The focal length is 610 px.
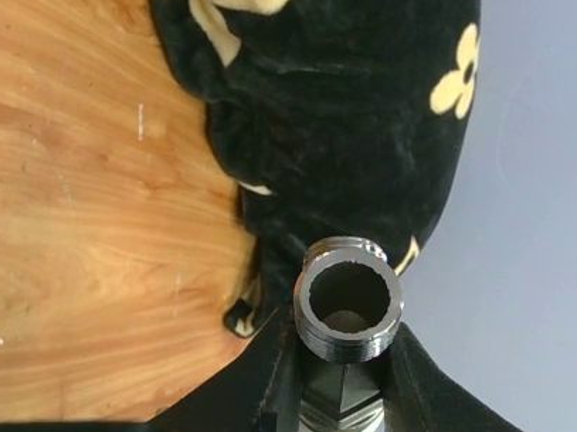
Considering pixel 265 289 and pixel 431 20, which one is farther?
pixel 265 289

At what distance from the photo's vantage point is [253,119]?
20.99 inches

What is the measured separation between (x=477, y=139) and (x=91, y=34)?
560 millimetres

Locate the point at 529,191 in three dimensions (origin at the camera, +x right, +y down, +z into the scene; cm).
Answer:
(32.1, -3.2, 79.1)

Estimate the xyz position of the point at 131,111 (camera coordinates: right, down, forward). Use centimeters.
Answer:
(-11.3, -7.5, 46.3)

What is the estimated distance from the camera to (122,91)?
0.452 meters

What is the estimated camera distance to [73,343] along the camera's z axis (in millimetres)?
428

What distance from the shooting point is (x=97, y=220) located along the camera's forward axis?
1.439ft

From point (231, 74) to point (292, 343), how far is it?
1.265 ft

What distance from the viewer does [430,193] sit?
0.628m

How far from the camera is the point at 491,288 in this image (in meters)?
0.793

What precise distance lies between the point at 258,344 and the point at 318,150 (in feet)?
1.338

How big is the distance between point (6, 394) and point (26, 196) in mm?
120

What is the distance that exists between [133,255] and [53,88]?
14.3 cm

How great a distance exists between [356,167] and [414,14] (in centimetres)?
14.2

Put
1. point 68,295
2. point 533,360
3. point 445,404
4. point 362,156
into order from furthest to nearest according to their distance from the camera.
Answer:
point 533,360 > point 362,156 > point 68,295 > point 445,404

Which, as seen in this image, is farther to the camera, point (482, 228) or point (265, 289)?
point (482, 228)

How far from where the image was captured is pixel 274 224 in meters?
0.623

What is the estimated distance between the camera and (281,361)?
0.110 m

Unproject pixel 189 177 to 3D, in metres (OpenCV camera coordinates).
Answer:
(-0.084, -0.032, 0.545)

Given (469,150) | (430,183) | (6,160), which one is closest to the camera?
(6,160)

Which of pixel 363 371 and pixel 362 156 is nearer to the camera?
pixel 363 371

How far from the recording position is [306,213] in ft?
1.947
